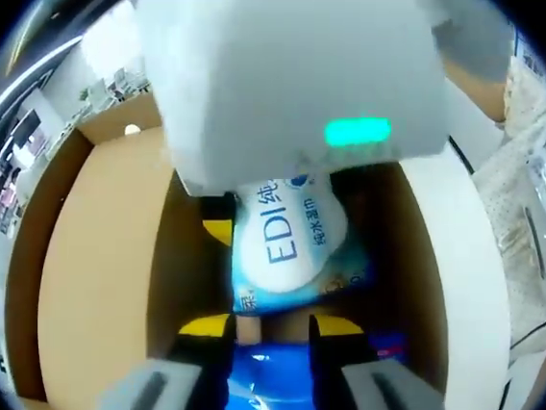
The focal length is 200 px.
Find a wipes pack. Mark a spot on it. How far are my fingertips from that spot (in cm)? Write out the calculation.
Where the fingertips would meet: pixel (263, 305), depth ~ 12.4 cm
Wipes pack: pixel (298, 251), depth ~ 11.9 cm
Ahead = object depth - fingertip depth = 11.9 - 12.4 = -0.5 cm
Right of the fingertips ~ 2.1 cm
Down from the fingertips ~ -3.6 cm
Straight-line distance = sqrt(ahead**2 + right**2 + down**2) = sqrt((-0.5)**2 + 2.1**2 + (-3.6)**2) = 4.2 cm
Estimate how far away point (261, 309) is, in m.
0.12
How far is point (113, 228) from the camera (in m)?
0.11
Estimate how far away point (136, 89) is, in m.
2.39
